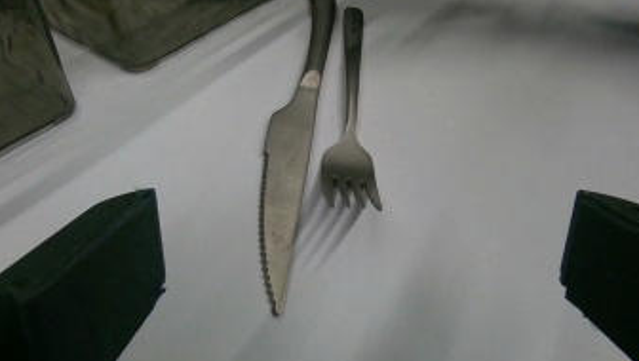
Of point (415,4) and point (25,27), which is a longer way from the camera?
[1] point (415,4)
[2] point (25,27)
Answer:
[1]
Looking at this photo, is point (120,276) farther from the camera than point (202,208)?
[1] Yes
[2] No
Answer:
[2]
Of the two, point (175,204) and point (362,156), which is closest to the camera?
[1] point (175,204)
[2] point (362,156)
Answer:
[1]
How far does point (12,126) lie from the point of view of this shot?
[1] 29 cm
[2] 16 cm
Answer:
[2]
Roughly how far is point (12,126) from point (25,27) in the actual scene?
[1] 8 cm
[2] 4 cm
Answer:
[2]
